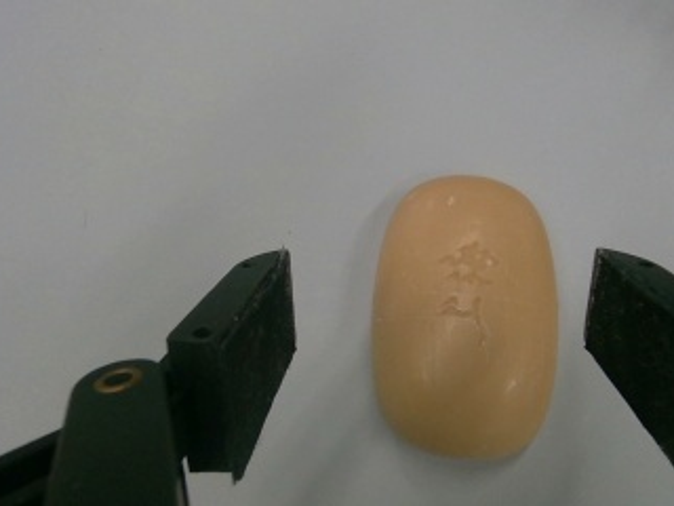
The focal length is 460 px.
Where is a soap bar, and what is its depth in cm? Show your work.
Pixel: (464, 317)
Opposite edges: (464, 176), (464, 458)
Span in pixels = 458 − 176 = 282 px
Real span ≈ 8.8 cm
Distance from the camera = focal length × real span / span in pixels = 460 × 8.8 / 282 = 14.4 cm
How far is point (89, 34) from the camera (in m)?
0.212
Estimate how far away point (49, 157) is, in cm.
18.7
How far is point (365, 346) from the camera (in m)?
0.156
